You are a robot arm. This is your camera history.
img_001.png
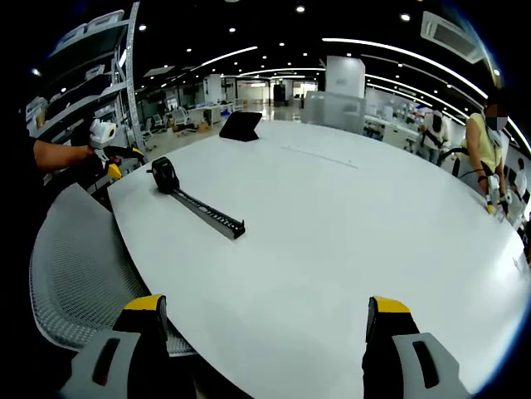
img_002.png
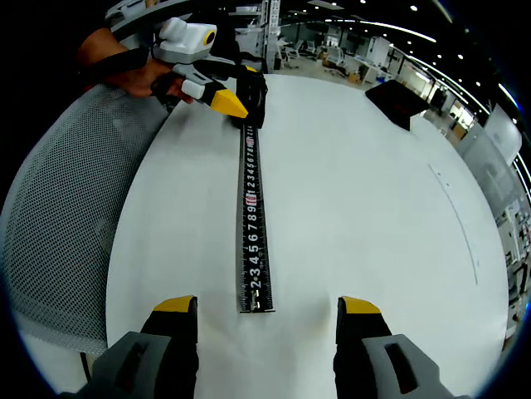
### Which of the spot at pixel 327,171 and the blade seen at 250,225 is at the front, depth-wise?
blade seen at 250,225

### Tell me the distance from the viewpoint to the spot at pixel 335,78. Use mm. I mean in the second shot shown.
2754

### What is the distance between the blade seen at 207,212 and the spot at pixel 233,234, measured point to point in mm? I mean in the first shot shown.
78

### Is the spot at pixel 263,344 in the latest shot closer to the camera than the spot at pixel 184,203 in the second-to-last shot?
yes

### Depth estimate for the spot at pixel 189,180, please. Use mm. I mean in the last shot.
189

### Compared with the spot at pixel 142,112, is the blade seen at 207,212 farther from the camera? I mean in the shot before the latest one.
no

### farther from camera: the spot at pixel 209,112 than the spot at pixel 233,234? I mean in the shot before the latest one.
yes

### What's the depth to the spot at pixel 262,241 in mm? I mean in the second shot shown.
143

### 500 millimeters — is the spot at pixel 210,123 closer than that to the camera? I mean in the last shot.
yes

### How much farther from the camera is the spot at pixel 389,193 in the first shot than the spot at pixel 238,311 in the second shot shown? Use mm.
251

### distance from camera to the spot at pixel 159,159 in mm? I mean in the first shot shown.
372

